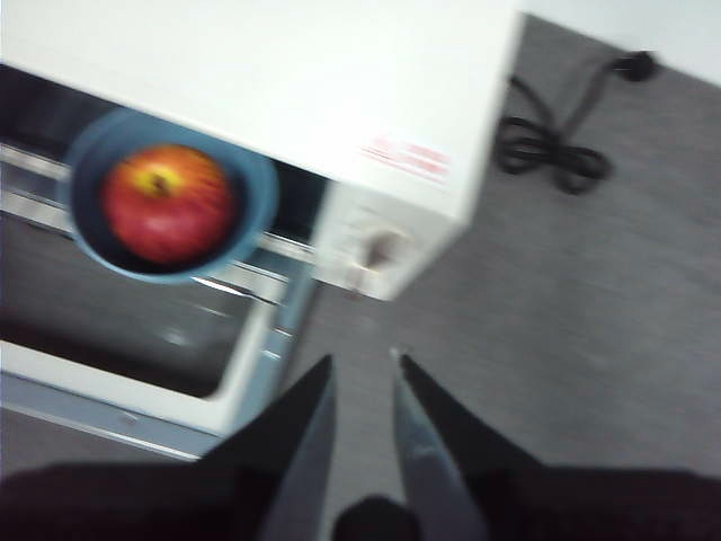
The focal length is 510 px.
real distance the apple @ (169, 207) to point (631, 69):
548 mm
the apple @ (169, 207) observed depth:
289 mm
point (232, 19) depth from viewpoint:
270 mm
